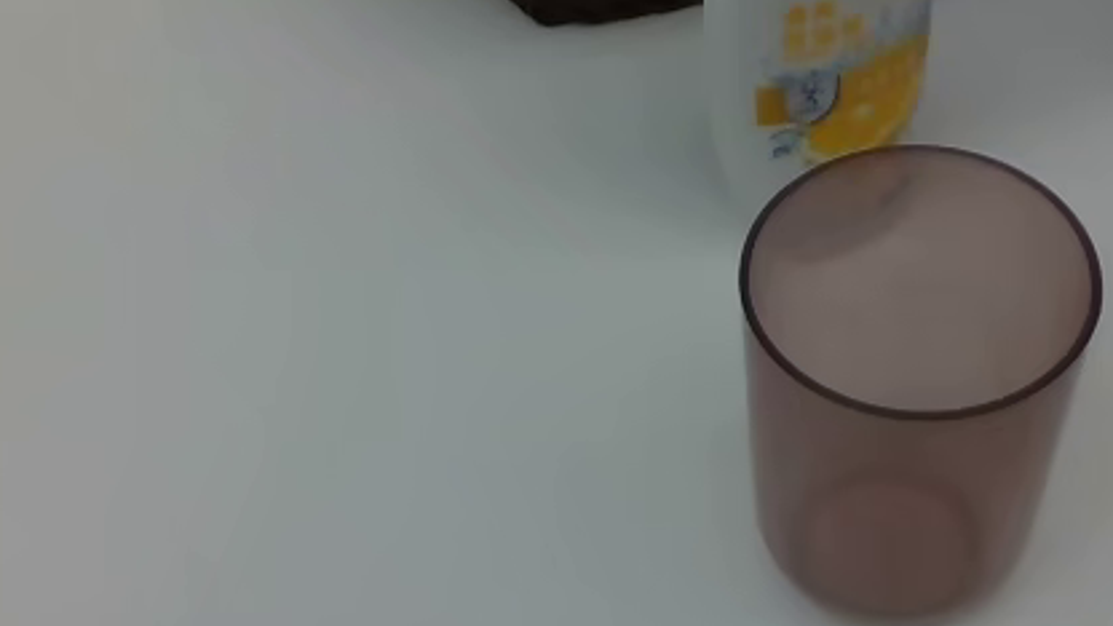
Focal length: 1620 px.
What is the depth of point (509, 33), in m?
0.517
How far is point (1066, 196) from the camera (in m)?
0.467
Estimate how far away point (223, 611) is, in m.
0.401
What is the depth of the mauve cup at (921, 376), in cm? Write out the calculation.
Real size ≈ 10.8 cm
Opposite edges: (921, 148), (921, 616)
Apparent size = 616 − 148 = 468 px
Depth = focal length × real size ÷ apparent size = 1620 × 10.8 ÷ 468 = 37.4 cm
